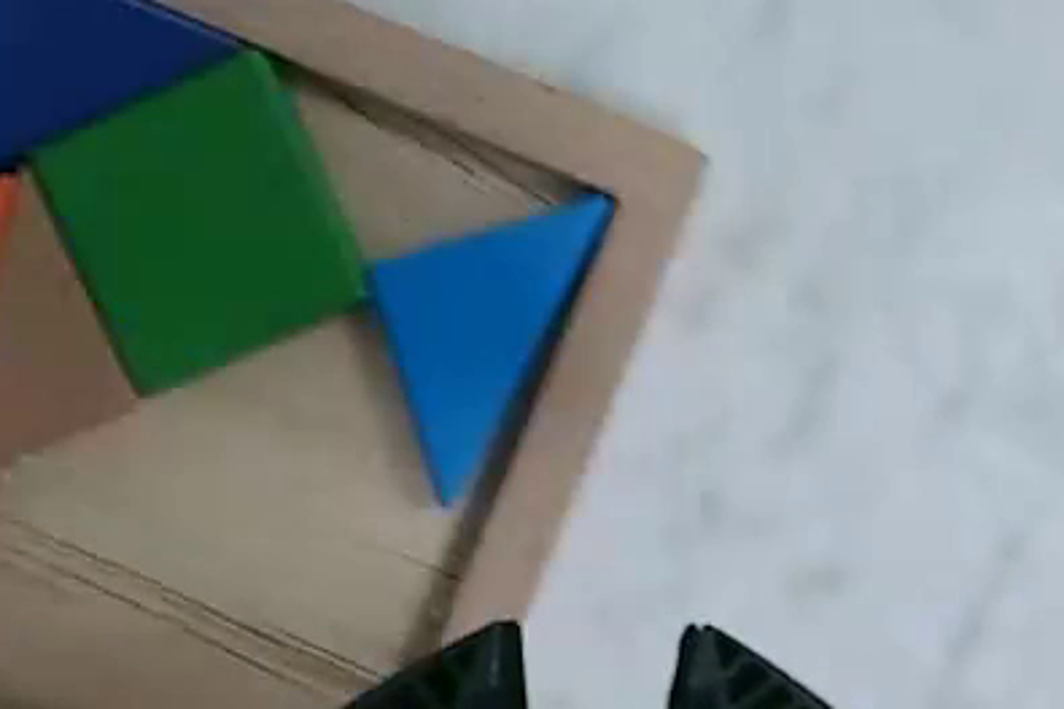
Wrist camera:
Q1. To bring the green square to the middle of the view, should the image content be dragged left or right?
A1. Right

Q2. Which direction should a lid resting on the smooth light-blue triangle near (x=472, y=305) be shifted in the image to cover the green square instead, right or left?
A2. Left

